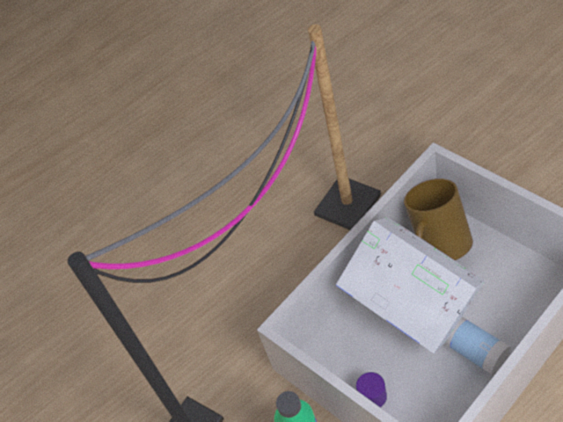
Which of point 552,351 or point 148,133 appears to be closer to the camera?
point 552,351

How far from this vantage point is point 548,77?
1505 mm

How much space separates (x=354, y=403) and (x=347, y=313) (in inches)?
8.78

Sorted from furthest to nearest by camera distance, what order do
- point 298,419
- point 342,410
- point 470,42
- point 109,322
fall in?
1. point 470,42
2. point 342,410
3. point 298,419
4. point 109,322

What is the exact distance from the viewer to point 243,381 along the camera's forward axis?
1.256 m

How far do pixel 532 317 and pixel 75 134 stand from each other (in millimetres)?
899

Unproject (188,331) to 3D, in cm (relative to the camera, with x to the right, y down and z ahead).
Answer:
(-14.3, 18.5, 132.4)

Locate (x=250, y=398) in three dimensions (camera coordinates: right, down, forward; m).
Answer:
(-0.045, 0.271, 1.237)

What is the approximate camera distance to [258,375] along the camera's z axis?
1257mm

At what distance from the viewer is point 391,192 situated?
1263 mm

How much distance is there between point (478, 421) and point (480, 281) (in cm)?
19.0

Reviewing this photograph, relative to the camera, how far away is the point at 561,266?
1273mm

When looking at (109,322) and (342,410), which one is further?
(342,410)

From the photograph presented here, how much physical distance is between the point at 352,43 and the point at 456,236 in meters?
0.540

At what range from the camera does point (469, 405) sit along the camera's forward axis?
1171 mm

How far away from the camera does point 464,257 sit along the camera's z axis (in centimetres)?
131.3

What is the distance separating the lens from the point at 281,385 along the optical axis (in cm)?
124.1
